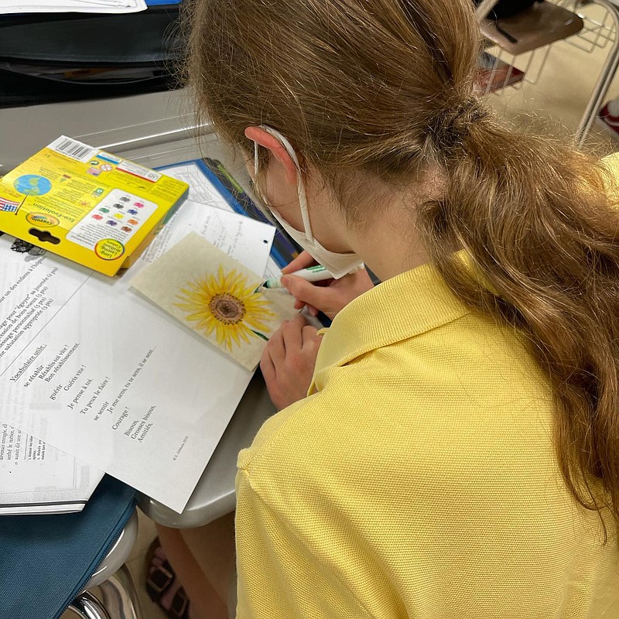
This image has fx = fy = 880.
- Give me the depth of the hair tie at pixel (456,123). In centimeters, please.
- ~56.7 centimeters
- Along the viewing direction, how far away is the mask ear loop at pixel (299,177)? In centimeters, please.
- ~61.3 centimeters
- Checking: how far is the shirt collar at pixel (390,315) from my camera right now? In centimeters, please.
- ~54.7 centimeters
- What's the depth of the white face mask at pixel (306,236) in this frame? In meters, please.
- ~0.669 meters
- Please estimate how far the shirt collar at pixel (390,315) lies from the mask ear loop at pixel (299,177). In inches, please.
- ~5.1 inches
